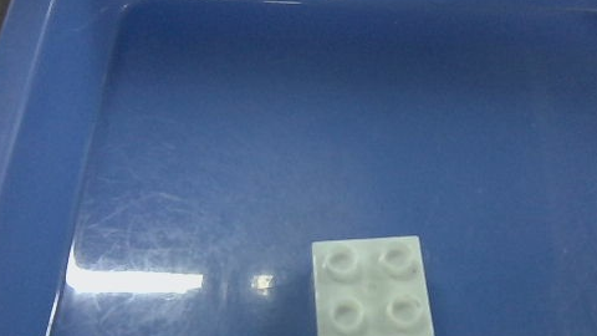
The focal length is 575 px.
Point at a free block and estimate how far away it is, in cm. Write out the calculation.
Position in the image: (372, 287)
Endpoints: (315, 298), (427, 291)
Apparent size = √((427 − 315)² + (298 − 291)²) = 112 px
Real size ≈ 3.2 cm
Distance from the camera = focal length × real size / apparent size = 575 × 3.2 / 112 = 16.4 cm
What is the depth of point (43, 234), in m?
0.18
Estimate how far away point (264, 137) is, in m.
0.21
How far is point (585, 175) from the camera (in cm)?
20.6
